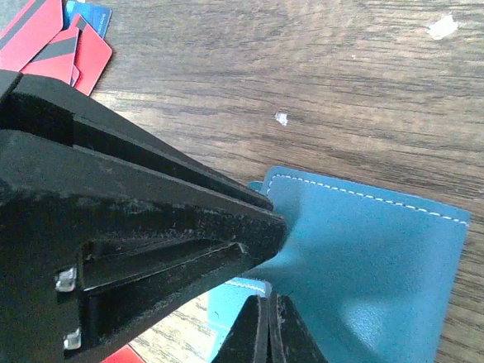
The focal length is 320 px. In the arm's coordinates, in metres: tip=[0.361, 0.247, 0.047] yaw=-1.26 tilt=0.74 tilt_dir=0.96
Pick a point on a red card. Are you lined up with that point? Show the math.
Red card: pixel (35, 25)
Where the gripper would land if lowered straight down: (308, 298)
Gap right in the picture ≈ -0.208 m
Gap up in the picture ≈ 0.181 m
Picture right, in the arm's axes = (cos(yaw), sin(yaw)) = (cos(-1.26), sin(-1.26)) = (0.306, -0.952)
Picture up, in the arm's axes = (-sin(yaw), cos(yaw)) = (0.952, 0.306)
Move = gap right × picture right + gap up × picture up = -0.208 × (0.306, -0.952) + 0.181 × (0.952, 0.306) = (0.109, 0.253) m
New position = tip + move = (0.361, 0.247) + (0.109, 0.253) = (0.470, 0.500) m
Distance to move = √(0.109² + 0.253²) = 0.275 m
Lined up (within 0.02 m)? 0.275 ≥ 0.02, so no
